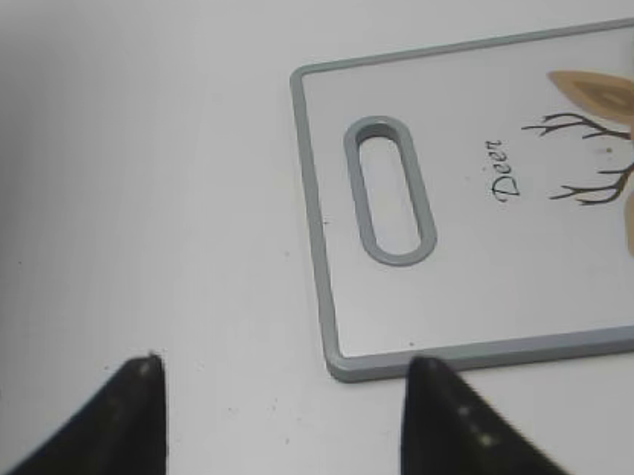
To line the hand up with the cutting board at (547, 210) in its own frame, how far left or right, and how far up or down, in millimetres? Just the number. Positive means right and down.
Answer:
[145, 67]
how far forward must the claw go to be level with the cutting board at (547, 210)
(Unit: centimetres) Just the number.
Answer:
27.4
